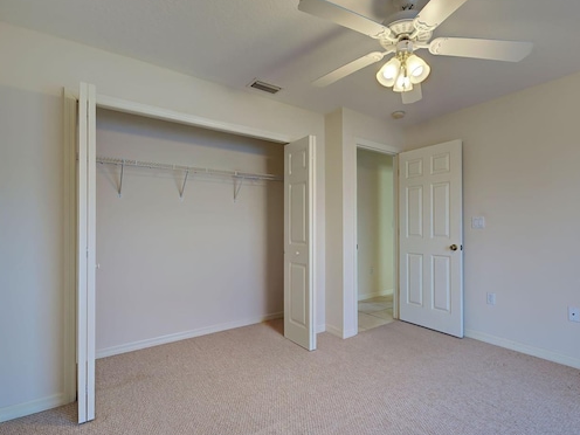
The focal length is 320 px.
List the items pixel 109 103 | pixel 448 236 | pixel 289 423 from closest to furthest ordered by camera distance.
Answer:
pixel 289 423 → pixel 109 103 → pixel 448 236

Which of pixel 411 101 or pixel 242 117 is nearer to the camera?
pixel 411 101

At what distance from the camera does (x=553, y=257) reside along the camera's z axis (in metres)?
2.67

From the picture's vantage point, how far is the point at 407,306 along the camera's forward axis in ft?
12.4

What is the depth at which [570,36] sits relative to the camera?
2.02 metres

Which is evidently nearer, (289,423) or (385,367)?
(289,423)

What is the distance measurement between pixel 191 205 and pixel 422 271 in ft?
8.68

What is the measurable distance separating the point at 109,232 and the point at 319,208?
2.02 m

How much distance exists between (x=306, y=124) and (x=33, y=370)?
2988 millimetres

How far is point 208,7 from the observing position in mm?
1892

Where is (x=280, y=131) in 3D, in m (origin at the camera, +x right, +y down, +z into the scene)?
(-0.09, -0.88, 3.29)

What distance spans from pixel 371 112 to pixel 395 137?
57 centimetres

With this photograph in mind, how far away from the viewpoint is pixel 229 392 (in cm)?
229

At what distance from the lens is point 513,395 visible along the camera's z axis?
2.14 meters

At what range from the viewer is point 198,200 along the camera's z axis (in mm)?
3438

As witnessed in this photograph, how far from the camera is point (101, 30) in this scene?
217 cm

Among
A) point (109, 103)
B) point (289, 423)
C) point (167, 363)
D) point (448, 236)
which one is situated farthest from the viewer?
point (448, 236)

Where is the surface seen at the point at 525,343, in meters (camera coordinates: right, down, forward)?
(2.16, 1.15, 2.84)

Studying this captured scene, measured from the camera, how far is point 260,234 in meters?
3.85

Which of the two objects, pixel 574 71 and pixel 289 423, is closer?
pixel 289 423

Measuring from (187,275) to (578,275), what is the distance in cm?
353

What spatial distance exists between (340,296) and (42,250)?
2501mm

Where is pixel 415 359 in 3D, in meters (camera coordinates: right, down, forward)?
(1.10, 1.23, 2.75)
